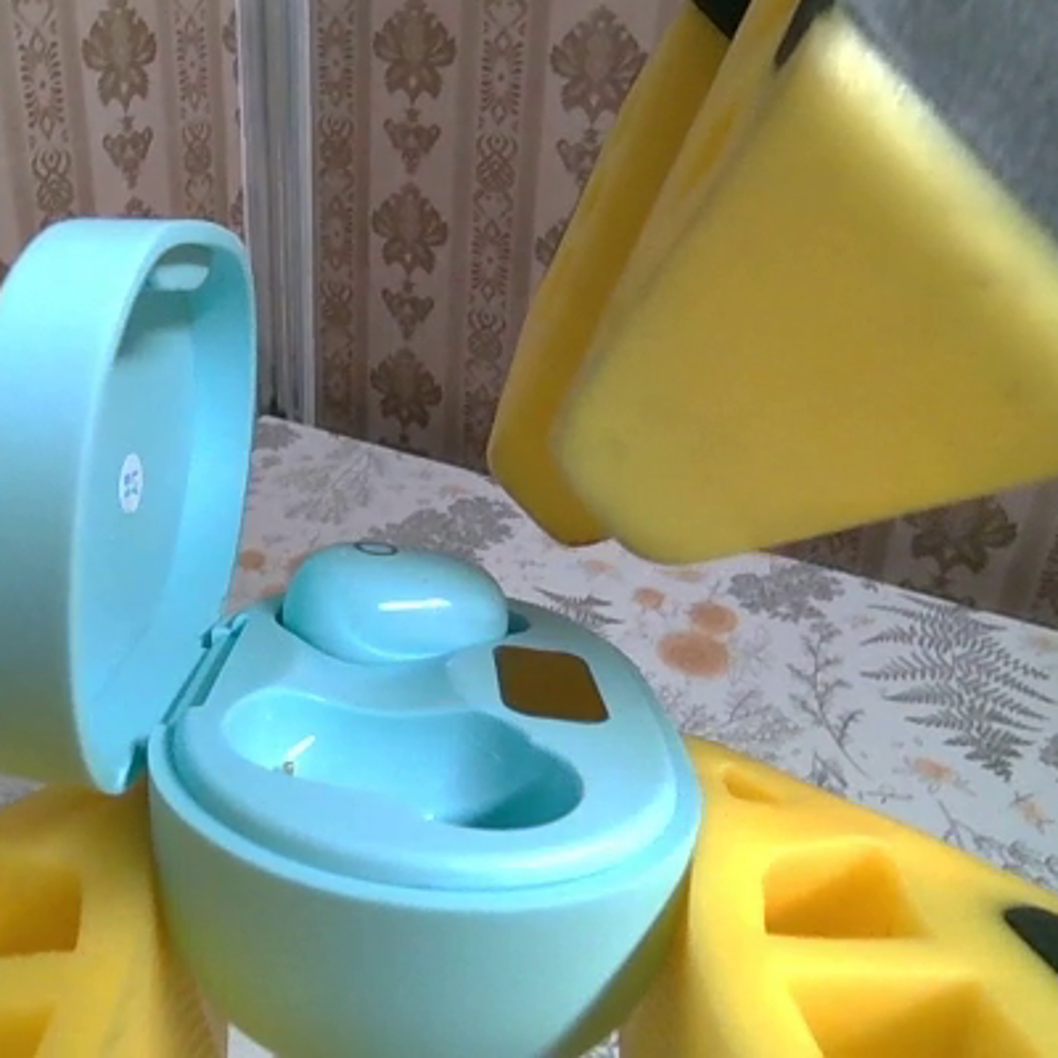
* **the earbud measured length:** 2.0 cm
